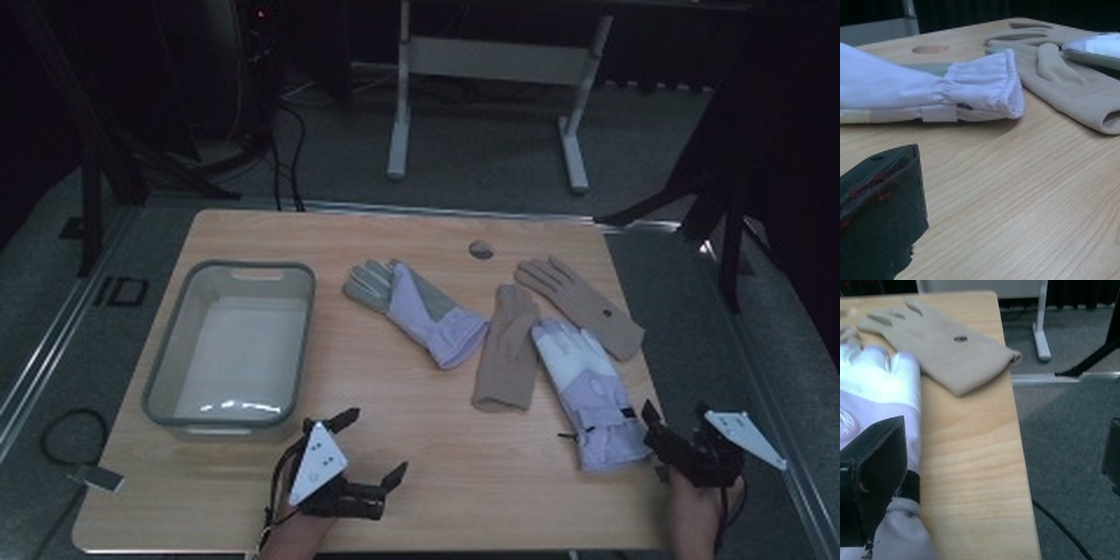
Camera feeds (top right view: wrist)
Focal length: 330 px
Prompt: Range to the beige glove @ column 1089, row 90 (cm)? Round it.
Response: Its depth is about 32 centimeters.

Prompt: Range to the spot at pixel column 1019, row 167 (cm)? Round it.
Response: Its depth is about 23 centimeters.

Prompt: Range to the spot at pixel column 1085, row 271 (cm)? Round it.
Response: Its depth is about 15 centimeters.

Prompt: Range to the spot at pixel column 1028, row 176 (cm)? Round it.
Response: Its depth is about 22 centimeters.

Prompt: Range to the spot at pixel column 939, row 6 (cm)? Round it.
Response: Its depth is about 97 centimeters.

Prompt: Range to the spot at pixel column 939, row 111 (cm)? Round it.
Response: Its depth is about 27 centimeters.

